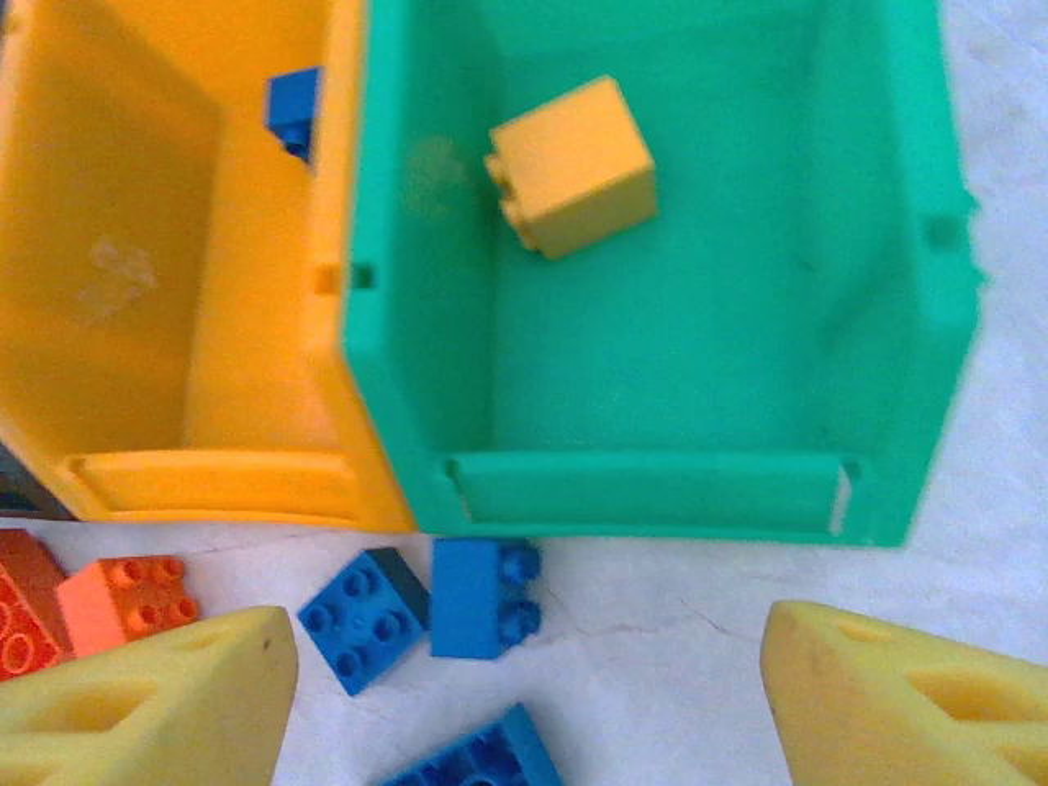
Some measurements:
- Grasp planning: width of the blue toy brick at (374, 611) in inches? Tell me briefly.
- 1.4 in
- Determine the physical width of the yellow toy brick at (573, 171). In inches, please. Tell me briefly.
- 1.7 in
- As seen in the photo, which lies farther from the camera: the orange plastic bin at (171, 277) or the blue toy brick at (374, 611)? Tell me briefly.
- Looks like the orange plastic bin.
